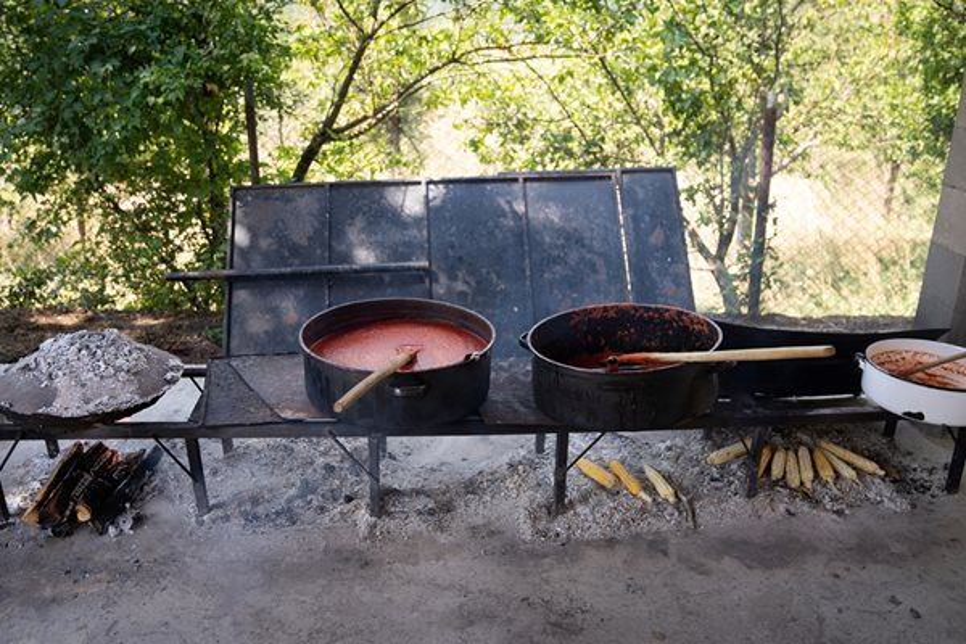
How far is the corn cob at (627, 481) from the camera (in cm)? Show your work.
Endpoints: (610, 460), (649, 503)
Actual size ≈ 33.7 cm
Apparent size = √((649 - 610)² + (503 - 460)²) = 58 px
Focal length ≈ 800 px
Distance from the camera = focal length · actual size / apparent size = 800 · 33.7 / 58 = 464.8 cm
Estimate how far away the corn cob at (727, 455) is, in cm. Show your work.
Endpoints: (706, 462), (749, 445)
Actual size ≈ 27.8 cm
Apparent size = √((749 - 706)² + (462 - 445)²) = 46 px
Distance from the camera = focal length · actual size / apparent size = 800 · 27.8 / 46 = 483.5 cm
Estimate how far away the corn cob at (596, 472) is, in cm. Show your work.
Endpoints: (577, 462), (615, 487)
Actual size ≈ 27.0 cm
Apparent size = √((615 - 577)² + (487 - 462)²) = 45 px
Distance from the camera = focal length · actual size / apparent size = 800 · 27.0 / 45 = 480.0 cm
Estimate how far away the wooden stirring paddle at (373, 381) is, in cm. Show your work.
Endpoints: (333, 411), (418, 348)
Actual size ≈ 44.9 cm
Apparent size = √((418 - 333)² + (411 - 348)²) = 106 px
Distance from the camera = focal length · actual size / apparent size = 800 · 44.9 / 106 = 338.9 cm
